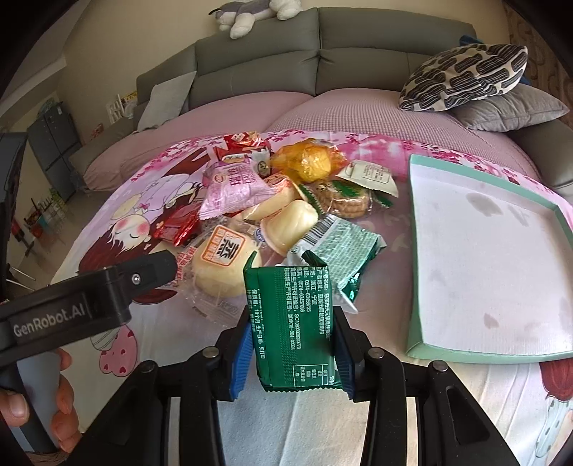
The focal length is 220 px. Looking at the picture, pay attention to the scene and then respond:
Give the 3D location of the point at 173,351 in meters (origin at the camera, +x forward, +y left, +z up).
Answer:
(0.149, 0.096, -0.081)

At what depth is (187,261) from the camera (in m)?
0.149

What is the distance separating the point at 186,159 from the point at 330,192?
31.6cm

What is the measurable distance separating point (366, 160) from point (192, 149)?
36.0cm

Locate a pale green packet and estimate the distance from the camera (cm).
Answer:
(340,247), 15.8 cm

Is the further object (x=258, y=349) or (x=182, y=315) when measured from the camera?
(x=182, y=315)

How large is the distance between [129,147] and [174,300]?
3.524ft

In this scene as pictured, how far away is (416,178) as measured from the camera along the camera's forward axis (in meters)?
0.234

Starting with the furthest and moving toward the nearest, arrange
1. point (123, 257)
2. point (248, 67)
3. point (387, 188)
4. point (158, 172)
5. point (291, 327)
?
point (248, 67)
point (158, 172)
point (123, 257)
point (387, 188)
point (291, 327)

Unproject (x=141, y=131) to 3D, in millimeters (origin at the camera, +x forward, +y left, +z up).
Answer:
(935, 881, 719)

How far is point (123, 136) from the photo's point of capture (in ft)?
3.922

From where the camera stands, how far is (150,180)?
342 millimetres

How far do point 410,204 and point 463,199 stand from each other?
0.096 meters

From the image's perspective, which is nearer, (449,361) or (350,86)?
(449,361)

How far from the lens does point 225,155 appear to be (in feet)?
0.884

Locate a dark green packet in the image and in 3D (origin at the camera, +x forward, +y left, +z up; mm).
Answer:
(292, 323), at (97, -1, -32)

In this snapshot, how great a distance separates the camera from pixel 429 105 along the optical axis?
13.84 inches

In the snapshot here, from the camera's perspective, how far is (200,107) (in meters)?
0.886

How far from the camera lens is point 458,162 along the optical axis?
9.92 inches
